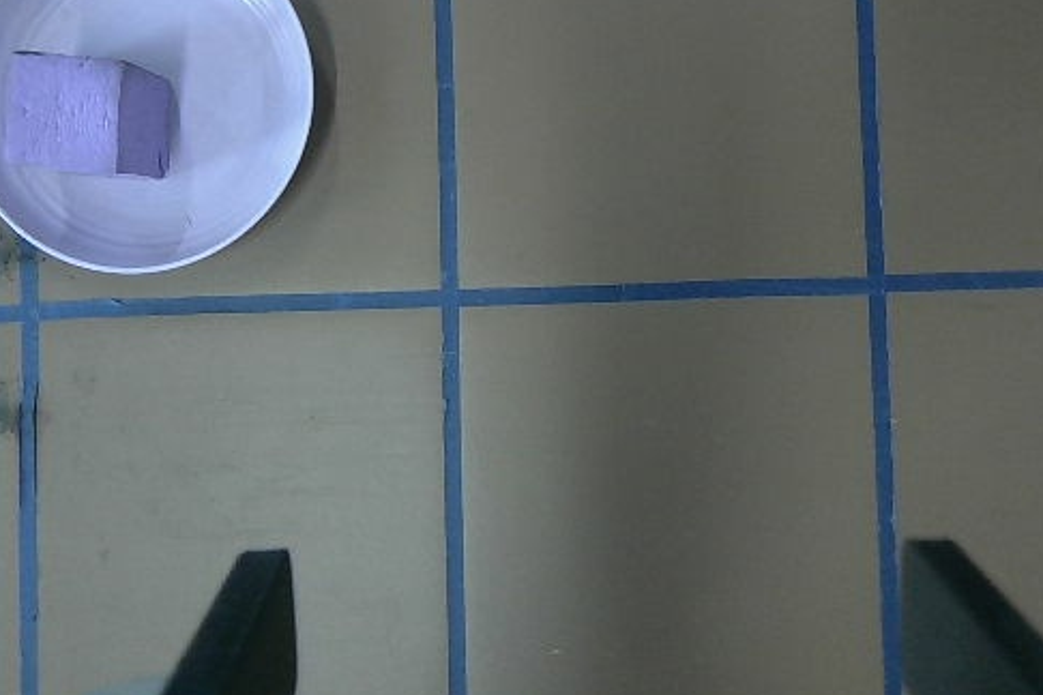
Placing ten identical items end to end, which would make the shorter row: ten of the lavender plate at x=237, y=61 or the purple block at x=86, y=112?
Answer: the purple block
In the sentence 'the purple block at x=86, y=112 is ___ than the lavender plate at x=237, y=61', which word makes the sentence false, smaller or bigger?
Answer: bigger
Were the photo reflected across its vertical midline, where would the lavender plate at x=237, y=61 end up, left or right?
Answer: right
